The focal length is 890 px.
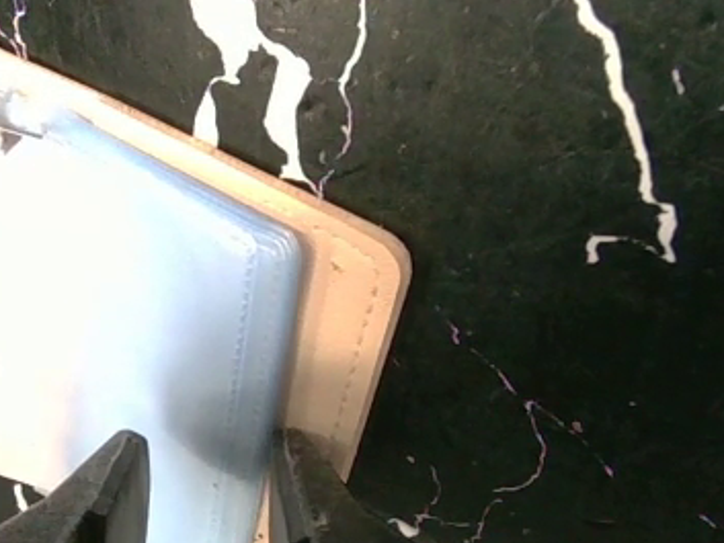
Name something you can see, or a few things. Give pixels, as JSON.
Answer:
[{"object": "clear pocket", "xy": [199, 296]}]

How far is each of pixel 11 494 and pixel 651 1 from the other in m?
0.190

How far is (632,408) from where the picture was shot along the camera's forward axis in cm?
11.6

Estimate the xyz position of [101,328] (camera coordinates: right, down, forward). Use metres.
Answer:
(-0.046, 0.010, 0.153)

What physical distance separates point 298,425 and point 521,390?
0.130 feet

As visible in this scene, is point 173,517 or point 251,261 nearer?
point 251,261

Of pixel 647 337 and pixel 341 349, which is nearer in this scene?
pixel 647 337

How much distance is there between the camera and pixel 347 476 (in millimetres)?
147

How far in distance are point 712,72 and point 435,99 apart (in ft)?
0.102

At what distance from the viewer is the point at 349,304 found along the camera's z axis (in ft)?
0.427

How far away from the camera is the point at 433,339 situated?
5.01 inches

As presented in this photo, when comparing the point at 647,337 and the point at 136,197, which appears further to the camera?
the point at 136,197

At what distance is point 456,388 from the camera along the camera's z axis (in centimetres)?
12.9

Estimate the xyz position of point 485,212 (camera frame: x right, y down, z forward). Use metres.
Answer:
(0.015, -0.007, 0.115)

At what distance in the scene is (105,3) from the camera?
13.3 centimetres

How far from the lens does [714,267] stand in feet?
0.340

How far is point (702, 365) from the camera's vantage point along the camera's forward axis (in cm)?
10.9

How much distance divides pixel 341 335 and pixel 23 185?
2.42 inches
